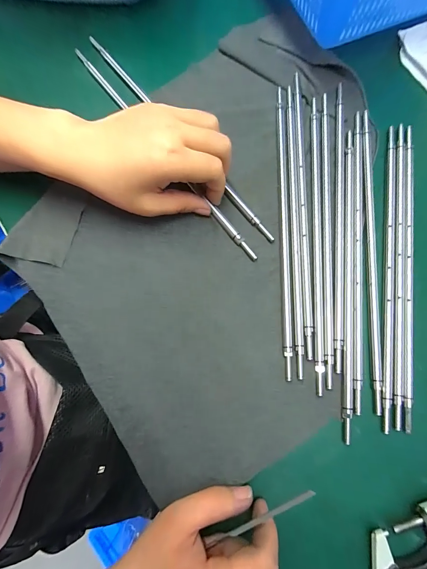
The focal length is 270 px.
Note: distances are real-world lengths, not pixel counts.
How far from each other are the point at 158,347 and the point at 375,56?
389 millimetres

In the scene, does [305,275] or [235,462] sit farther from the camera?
[305,275]

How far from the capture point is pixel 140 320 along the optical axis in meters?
0.235

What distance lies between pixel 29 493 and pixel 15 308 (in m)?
0.209

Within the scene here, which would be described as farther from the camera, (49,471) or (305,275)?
(49,471)

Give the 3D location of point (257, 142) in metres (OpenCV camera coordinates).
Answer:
(0.045, -0.138, 0.279)

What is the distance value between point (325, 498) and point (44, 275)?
295 mm

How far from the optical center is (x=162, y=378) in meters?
0.224

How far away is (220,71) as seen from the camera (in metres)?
0.300

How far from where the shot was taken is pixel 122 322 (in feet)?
0.776

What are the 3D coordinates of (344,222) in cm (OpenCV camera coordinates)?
(12.1, -5.6, 24.9)

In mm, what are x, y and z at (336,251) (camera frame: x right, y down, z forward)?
(112, -29, 242)

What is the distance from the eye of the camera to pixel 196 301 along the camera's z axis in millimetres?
239

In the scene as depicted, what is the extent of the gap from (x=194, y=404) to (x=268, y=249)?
147 millimetres

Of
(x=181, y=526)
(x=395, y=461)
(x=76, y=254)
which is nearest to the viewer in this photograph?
(x=181, y=526)

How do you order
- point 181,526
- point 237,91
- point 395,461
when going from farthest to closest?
1. point 237,91
2. point 395,461
3. point 181,526

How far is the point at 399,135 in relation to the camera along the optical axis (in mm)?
264

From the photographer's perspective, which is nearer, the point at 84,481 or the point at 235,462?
the point at 235,462

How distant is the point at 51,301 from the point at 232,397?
0.573 feet

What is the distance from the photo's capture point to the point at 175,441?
21.3cm

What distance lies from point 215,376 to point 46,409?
0.711 feet

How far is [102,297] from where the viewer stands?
243mm

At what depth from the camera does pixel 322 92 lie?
0.284 metres
